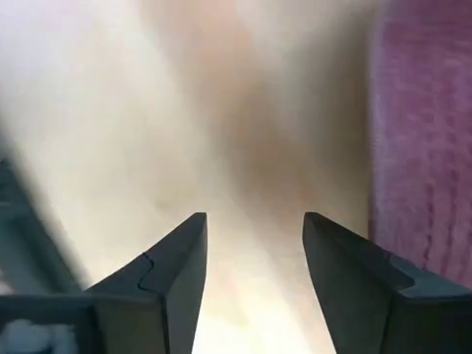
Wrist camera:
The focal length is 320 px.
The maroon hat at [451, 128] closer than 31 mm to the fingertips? No
